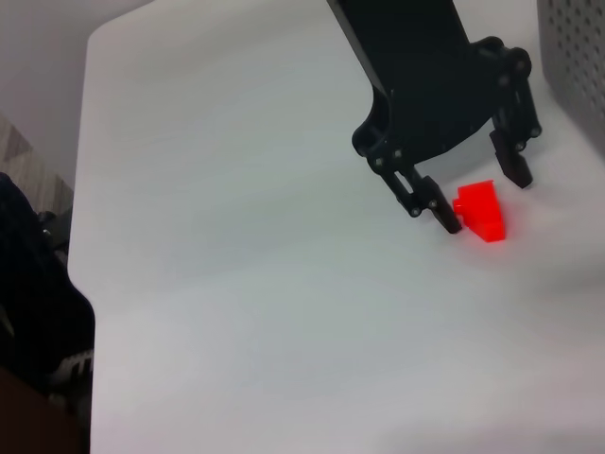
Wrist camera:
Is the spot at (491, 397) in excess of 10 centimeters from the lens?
Yes.
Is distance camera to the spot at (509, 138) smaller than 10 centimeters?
No.
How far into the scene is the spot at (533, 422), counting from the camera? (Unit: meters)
0.24 meters.
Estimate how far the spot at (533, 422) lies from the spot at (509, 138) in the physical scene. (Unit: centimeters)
It comes to 14 centimeters.
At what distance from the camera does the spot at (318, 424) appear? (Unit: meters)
It's about 0.27 meters away.
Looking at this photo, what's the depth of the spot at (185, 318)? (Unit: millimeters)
About 344 millimeters from the camera.
